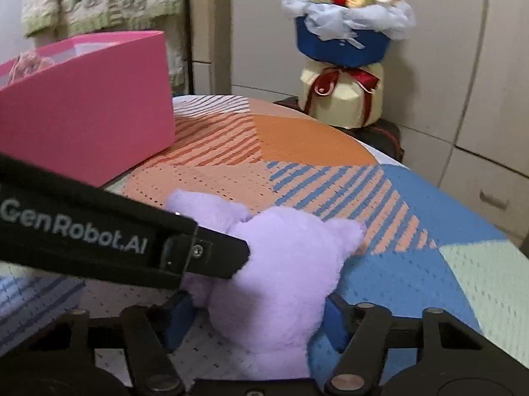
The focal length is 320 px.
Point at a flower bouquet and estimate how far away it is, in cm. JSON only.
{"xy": [343, 8], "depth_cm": 43.8}
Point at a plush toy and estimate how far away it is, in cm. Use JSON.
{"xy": [284, 273], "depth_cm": 13.4}
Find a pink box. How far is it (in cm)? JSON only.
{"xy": [81, 126], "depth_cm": 20.1}
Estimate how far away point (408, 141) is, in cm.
77.1
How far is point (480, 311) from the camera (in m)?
0.163
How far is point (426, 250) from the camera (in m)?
0.205
